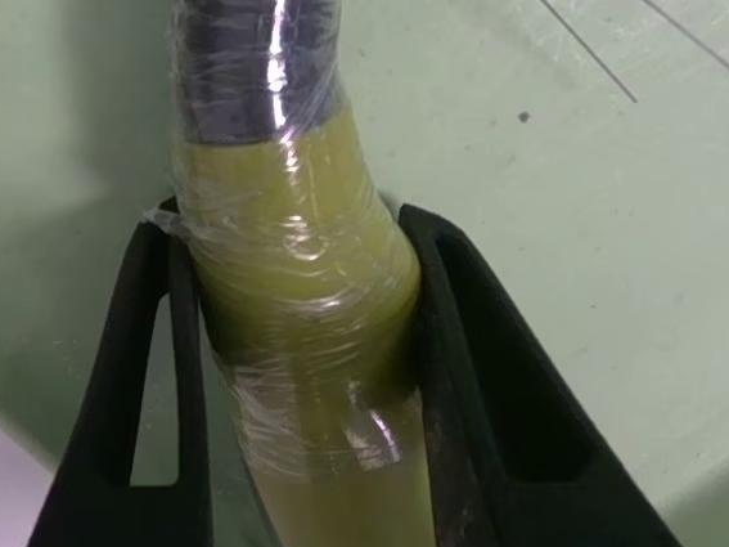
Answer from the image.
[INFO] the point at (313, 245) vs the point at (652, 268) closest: The point at (313, 245)
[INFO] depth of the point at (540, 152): 13cm
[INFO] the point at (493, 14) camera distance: 12cm
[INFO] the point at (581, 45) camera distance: 12cm
